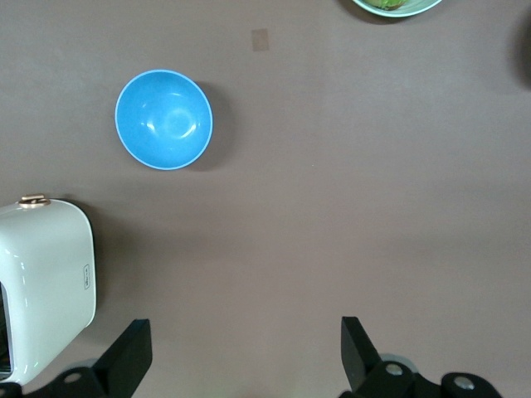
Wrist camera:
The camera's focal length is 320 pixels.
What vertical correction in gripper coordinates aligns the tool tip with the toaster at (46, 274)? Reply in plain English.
Go 56 mm down.

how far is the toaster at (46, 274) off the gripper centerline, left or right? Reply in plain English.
Roughly 286 mm to the left.

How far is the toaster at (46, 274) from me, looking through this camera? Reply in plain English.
Close to 424 mm.

